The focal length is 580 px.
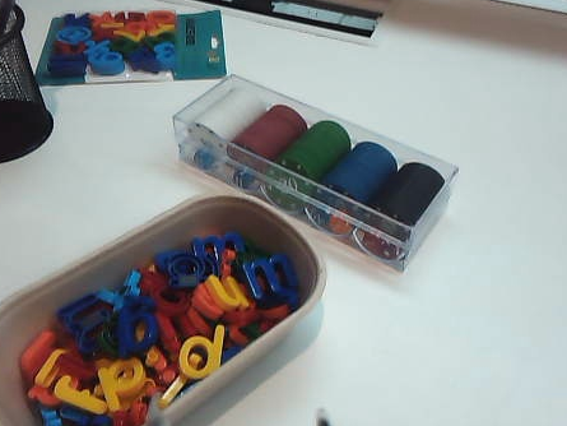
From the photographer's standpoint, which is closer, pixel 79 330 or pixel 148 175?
pixel 79 330

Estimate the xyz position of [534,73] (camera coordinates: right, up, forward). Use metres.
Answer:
(0.249, 0.139, 0.571)

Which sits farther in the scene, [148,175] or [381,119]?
[381,119]

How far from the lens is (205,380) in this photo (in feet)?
0.93

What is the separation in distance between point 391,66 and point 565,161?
18.9 cm

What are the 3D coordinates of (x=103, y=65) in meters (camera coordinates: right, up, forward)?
(-0.169, 0.138, 0.547)

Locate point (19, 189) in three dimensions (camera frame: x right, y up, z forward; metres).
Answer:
(-0.200, 0.018, 0.445)

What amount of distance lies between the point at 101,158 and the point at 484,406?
0.33 meters

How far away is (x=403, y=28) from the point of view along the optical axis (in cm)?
63.0

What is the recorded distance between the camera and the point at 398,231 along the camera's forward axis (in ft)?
1.23

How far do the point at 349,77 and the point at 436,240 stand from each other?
0.703ft

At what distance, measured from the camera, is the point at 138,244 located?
0.35 meters

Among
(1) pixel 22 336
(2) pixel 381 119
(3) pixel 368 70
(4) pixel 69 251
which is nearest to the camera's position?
(1) pixel 22 336

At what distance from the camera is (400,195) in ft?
1.28

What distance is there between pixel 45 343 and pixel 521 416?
0.27m

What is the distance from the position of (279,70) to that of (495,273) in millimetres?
291

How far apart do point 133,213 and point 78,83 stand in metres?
0.19

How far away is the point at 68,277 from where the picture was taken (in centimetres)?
33.0

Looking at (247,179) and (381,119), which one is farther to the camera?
(381,119)

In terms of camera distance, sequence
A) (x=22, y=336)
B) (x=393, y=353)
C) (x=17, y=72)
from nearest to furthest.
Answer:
(x=22, y=336) → (x=393, y=353) → (x=17, y=72)

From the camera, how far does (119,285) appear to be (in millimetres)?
354

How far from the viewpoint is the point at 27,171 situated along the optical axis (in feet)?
1.50

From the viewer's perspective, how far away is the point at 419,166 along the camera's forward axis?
41.2cm
